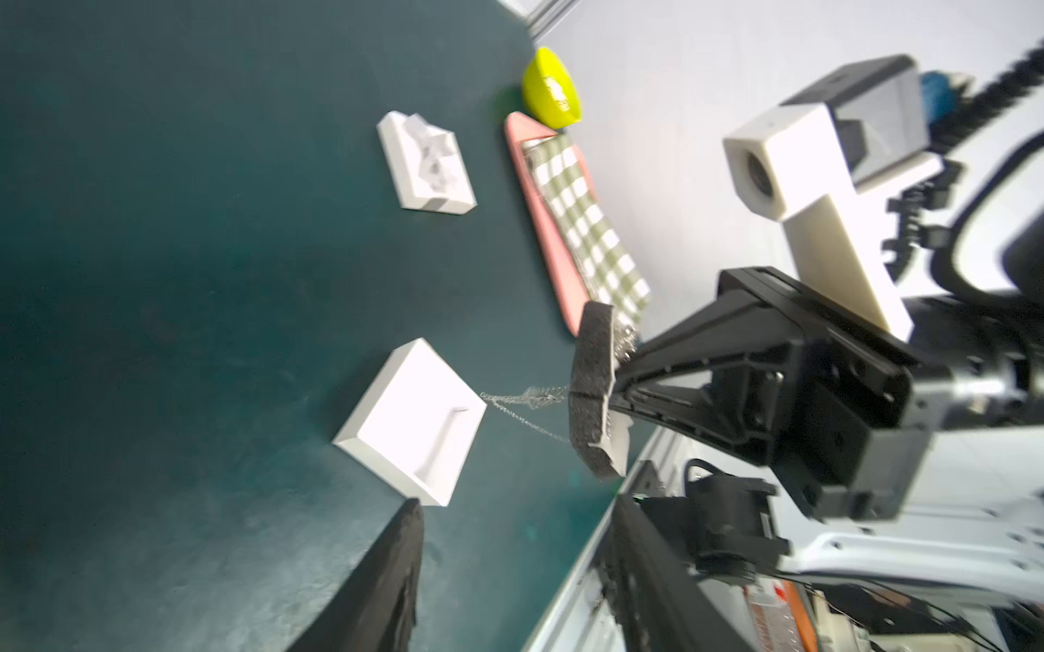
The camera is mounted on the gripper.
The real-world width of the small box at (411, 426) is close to 7.7 cm.
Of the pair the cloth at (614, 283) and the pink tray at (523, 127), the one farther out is the cloth.
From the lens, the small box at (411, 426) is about 24.2 cm away.
